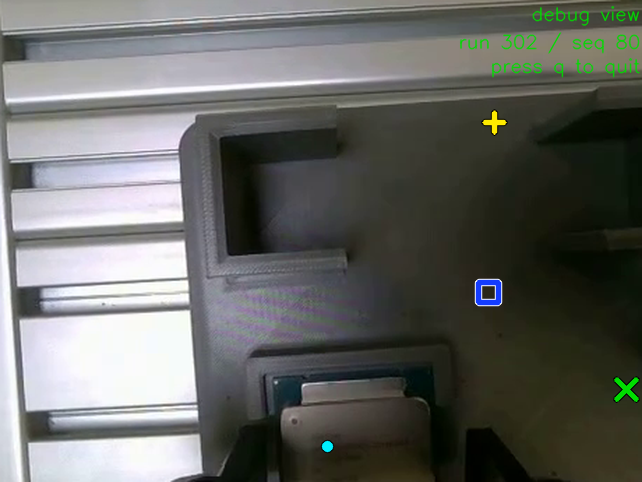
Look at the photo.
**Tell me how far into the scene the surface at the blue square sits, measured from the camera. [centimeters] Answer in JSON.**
{"value_cm": 16.4}

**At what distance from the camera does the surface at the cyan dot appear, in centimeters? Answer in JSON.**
{"value_cm": 14.8}

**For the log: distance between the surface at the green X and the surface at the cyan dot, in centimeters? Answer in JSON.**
{"value_cm": 9.3}

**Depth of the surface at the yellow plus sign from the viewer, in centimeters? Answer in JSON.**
{"value_cm": 16.6}

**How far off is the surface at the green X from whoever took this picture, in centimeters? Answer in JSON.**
{"value_cm": 16.3}

